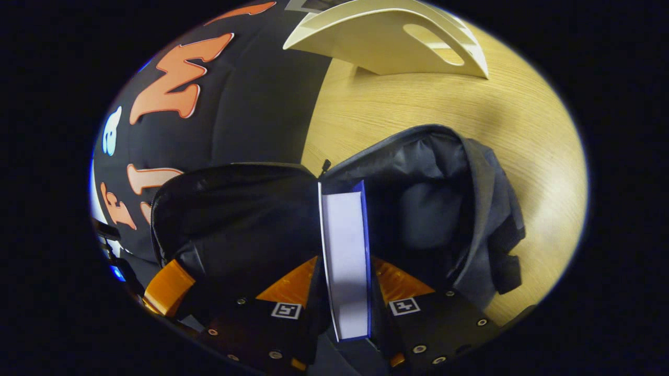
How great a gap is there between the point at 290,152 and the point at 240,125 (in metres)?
0.22

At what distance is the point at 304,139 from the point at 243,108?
261 millimetres

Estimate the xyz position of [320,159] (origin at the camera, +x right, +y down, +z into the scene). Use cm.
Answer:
(-4.3, -10.4, 45.4)

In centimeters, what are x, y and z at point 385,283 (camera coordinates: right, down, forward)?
(3.3, 6.7, 9.1)

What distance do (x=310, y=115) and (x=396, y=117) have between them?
39.6cm

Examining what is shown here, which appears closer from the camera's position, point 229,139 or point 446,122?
point 446,122

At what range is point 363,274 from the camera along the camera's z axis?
0.11 metres

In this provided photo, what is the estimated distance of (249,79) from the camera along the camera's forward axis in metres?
0.32

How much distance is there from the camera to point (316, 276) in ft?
0.35

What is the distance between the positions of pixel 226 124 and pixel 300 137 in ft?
0.89

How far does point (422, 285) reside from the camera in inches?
3.13

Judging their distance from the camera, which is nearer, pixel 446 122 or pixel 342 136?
pixel 446 122

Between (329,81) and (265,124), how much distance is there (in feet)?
0.84

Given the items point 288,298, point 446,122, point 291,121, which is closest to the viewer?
point 288,298

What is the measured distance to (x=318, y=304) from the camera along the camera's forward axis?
7.6 cm

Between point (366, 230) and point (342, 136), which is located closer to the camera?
point (366, 230)

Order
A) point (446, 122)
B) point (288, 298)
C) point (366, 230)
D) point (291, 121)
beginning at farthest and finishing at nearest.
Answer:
point (291, 121) > point (446, 122) > point (366, 230) > point (288, 298)

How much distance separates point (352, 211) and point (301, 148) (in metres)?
0.53

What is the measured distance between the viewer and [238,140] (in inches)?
16.93

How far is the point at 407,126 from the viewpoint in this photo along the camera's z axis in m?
0.21

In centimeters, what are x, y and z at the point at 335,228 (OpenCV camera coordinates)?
(0.0, 3.1, 12.1)

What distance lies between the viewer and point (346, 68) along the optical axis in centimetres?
32.8

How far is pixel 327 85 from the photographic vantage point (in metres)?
0.43
